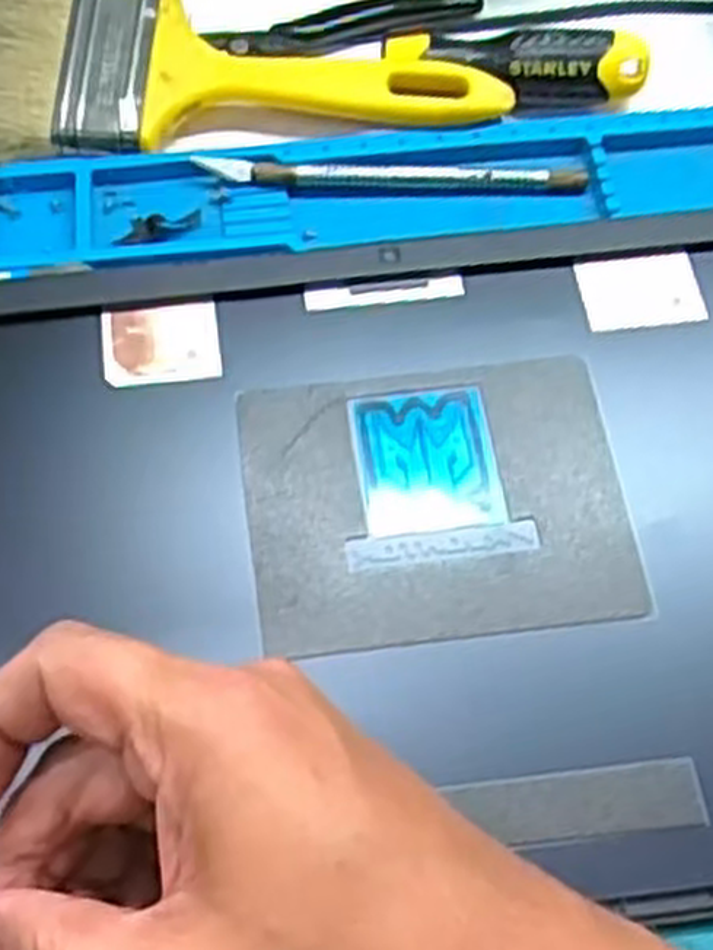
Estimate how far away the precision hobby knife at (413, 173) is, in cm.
45.0
